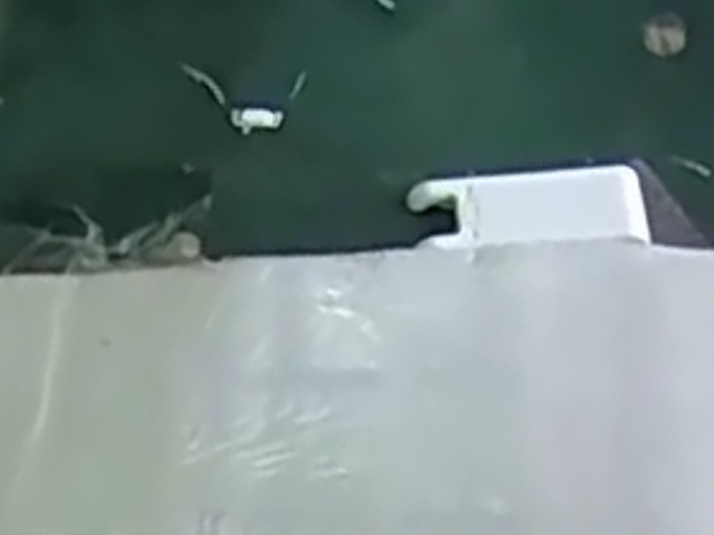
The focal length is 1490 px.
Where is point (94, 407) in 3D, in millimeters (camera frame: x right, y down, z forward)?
(-109, 58, 614)

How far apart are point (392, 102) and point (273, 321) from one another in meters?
0.139

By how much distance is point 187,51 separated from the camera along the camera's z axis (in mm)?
721

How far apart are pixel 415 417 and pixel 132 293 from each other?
0.134 metres

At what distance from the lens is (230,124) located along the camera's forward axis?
705 mm

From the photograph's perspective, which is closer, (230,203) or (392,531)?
(392,531)

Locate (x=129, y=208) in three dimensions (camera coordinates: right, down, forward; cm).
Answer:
(-10.5, -2.7, 68.4)

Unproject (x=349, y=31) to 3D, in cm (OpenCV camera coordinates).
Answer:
(-0.4, -11.6, 73.0)

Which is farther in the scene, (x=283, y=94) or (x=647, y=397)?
(x=283, y=94)

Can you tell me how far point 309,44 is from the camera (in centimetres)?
72.5

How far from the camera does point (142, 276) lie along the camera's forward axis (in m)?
0.650

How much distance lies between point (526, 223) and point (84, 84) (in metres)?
0.224

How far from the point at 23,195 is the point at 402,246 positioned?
0.178 m

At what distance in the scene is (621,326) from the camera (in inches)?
25.28

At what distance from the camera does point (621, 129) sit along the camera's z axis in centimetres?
69.0

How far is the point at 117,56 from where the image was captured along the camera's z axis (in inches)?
28.50

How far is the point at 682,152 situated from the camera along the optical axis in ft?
2.244

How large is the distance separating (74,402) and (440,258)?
170mm

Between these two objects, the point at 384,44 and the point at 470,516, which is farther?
the point at 384,44

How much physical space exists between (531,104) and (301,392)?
18.4cm

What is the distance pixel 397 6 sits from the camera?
740mm
